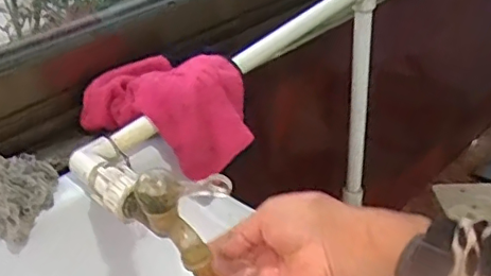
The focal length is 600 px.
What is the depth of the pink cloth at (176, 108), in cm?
61.8
